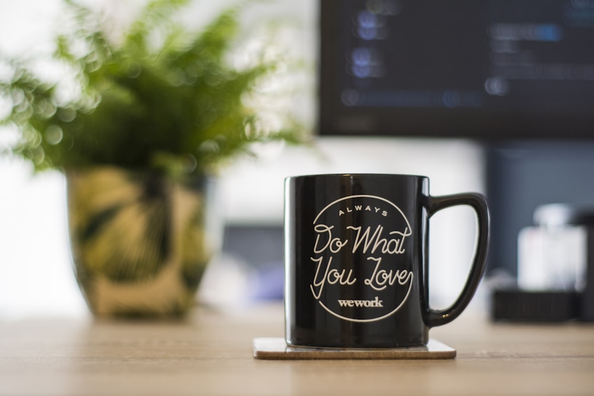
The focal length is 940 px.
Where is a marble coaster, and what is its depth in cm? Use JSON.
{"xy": [350, 353], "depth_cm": 52.6}
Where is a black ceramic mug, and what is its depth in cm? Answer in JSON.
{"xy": [366, 259], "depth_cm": 53.5}
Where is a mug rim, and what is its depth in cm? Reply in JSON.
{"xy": [355, 175], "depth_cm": 53.5}
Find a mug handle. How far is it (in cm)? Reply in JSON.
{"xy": [477, 259], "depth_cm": 55.0}
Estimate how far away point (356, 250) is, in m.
0.535
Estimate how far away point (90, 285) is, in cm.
79.9
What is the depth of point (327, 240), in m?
0.539
